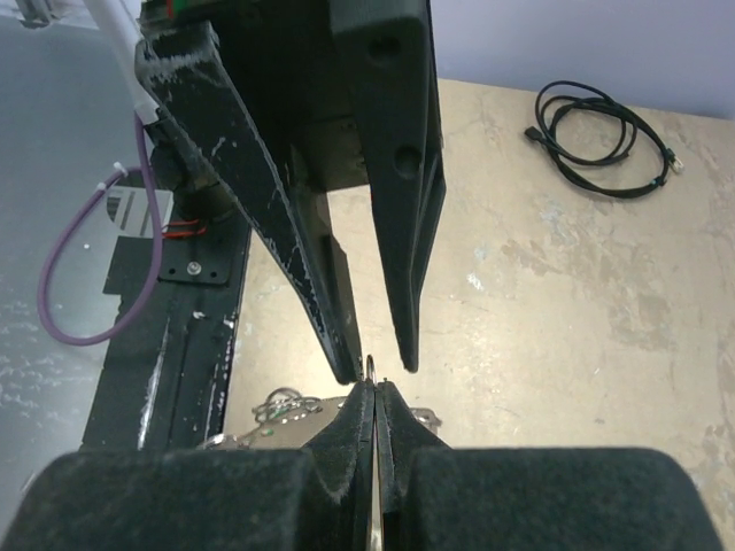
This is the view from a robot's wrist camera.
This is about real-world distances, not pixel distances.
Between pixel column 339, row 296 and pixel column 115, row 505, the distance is 0.14 m.
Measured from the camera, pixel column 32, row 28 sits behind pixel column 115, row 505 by 0.61 m.
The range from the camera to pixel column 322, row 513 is 0.04 m.
